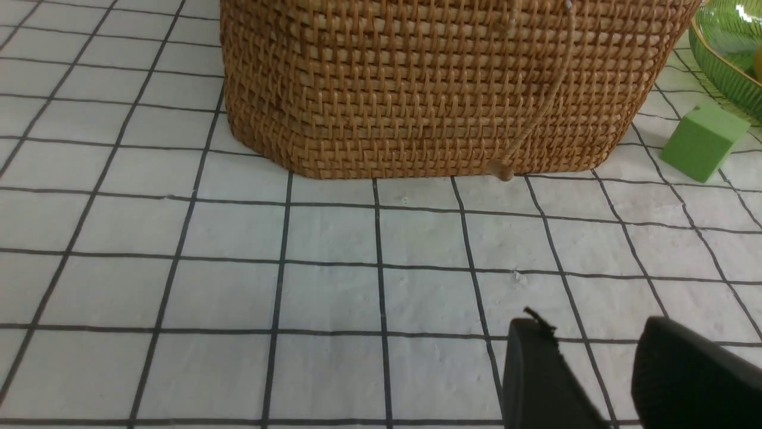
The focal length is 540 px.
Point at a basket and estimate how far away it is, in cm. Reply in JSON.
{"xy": [428, 89], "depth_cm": 26.9}
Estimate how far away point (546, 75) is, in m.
0.28
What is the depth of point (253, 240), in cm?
26.3
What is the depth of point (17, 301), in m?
0.22
